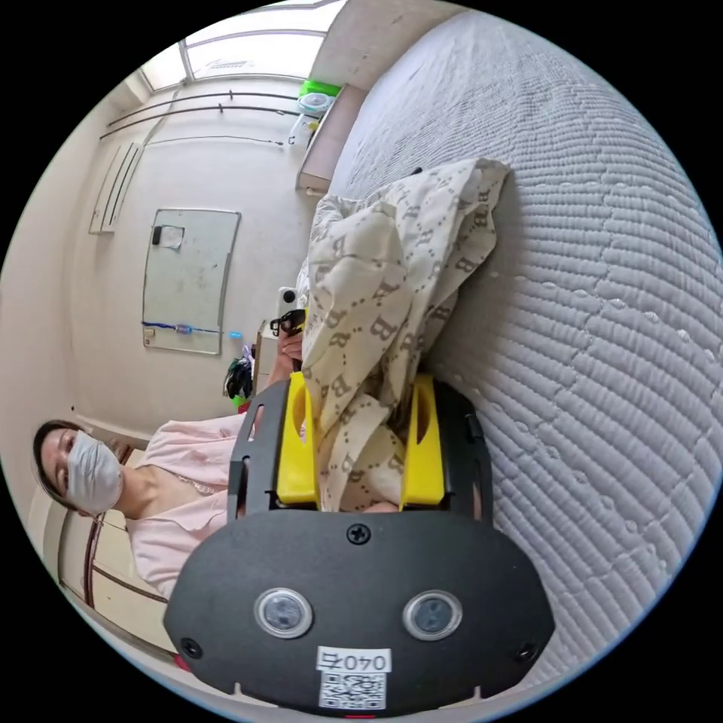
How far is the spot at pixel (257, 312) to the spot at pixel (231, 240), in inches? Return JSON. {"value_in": 25.8}
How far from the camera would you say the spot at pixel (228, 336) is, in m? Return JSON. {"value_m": 1.609}
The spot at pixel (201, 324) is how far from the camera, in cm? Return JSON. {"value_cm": 147.7}
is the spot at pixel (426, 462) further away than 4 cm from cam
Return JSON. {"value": true}
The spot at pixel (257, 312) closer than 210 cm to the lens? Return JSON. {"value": true}
